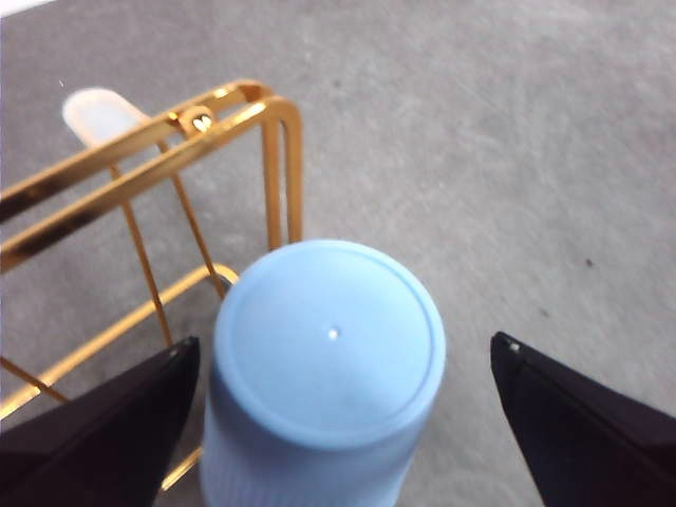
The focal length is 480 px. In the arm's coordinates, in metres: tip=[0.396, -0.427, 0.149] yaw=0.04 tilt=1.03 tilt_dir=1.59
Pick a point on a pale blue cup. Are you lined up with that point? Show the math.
Pale blue cup: at (330, 343)
Where the gripper would land if lowered straight down: (345, 350)
Offset right in the image ≈ -0.004 m
Offset up in the image ≈ -0.008 m
Image right, in the arm's axes = (cos(yaw), sin(yaw)) = (cos(0.04), sin(0.04)) = (0.999, 0.040)
Image up, in the arm's axes = (-sin(yaw), cos(yaw)) = (-0.040, 0.999)
Move = offset right · image right + offset up · image up = -0.004 · (0.999, 0.040) + (-0.008) · (-0.040, 0.999) = (-0.004, -0.008) m
Goal = tip + move = (0.396, -0.427) + (-0.004, -0.008) = (0.392, -0.435) m
Length of the move = √((-0.004)² + (-0.008)²) = 0.009 m
Lined up (within 0.02 m)? 0.009 < 0.02, so yes
